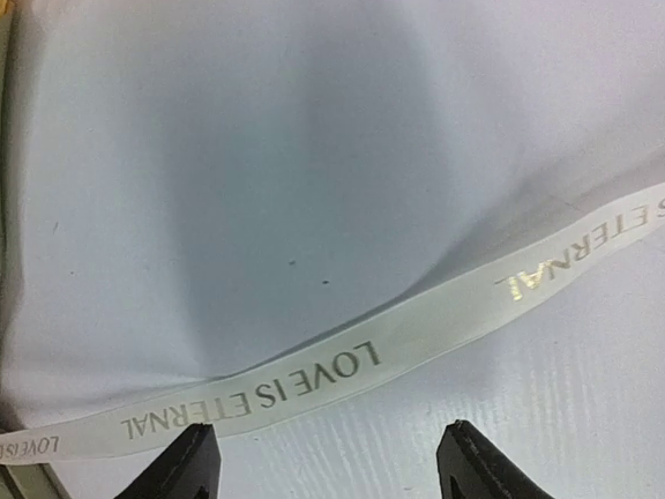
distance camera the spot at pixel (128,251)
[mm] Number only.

154

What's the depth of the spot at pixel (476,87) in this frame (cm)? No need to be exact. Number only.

12

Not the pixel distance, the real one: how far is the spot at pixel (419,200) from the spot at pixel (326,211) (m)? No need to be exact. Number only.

0.03

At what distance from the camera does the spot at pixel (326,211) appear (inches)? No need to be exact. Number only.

5

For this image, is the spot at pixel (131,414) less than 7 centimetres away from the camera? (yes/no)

no

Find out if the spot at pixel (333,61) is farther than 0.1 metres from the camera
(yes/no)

yes

